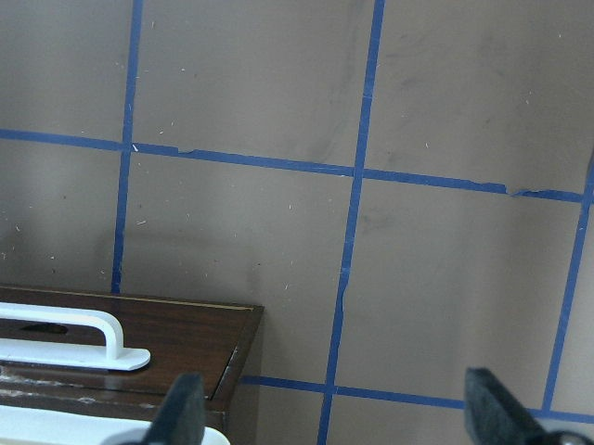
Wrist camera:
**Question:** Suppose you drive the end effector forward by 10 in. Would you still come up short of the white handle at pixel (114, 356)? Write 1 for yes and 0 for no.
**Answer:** 0

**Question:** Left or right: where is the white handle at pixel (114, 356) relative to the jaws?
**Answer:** Left

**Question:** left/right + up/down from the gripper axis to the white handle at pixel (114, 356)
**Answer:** 5.7 in to the left, then 2.1 in down

